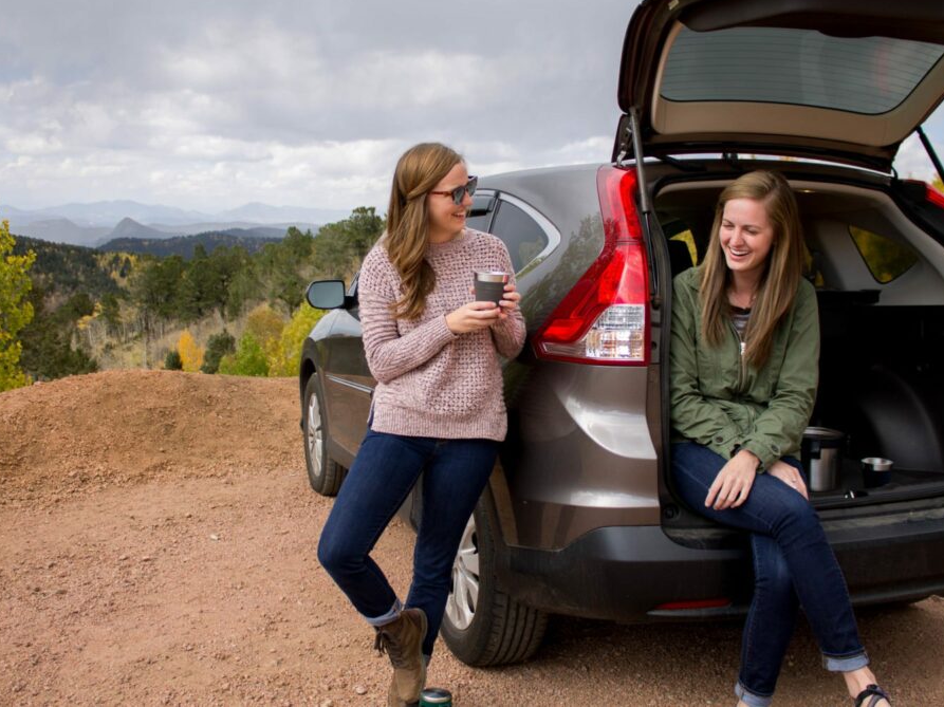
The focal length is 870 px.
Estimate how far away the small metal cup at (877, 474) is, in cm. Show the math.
Opposite edges: (861, 468), (893, 468)
True size ≈ 10.9 cm
Size in pixels = 893 - 861 = 32 px
Distance = focal length · true size / size in pixels = 870 · 10.9 / 32 = 296.3 cm
